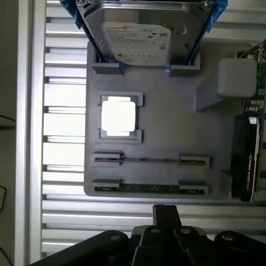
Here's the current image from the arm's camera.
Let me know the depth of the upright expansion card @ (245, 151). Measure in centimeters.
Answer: Its depth is about 24.8 centimeters.
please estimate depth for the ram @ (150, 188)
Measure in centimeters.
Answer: It's about 31.9 centimeters away.
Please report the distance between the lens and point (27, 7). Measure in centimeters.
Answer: Approximately 33.7 centimeters.
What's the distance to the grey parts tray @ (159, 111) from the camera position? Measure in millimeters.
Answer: It's about 319 millimeters away.
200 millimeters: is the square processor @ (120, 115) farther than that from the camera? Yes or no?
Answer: Yes
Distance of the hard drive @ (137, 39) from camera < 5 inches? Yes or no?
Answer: No
